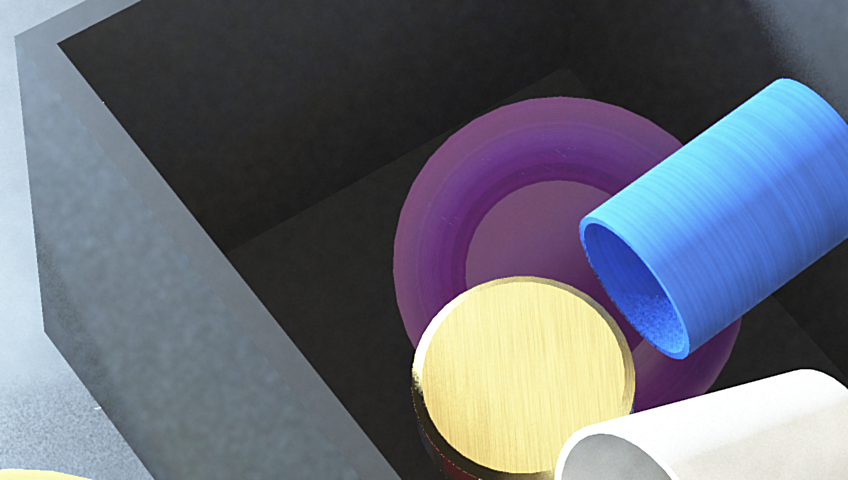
Looking at this photo, what's the depth of the mug located at 724,219? A rough figure will do. Spell it out. -> one hundred sixteen centimetres
Could you estimate how far the can located at 517,378 is from the camera? A rough figure will do. Spell it out. -> one hundred twelve centimetres
Is the camera more than 55 centimetres away from the spot at 281,302? (yes/no) -> yes
I need to know which of the spot at 775,324 and the spot at 219,314 is farther from the camera. -> the spot at 775,324
Of the two, the spot at 773,385 and the spot at 355,413, which one is farther back? -> the spot at 355,413
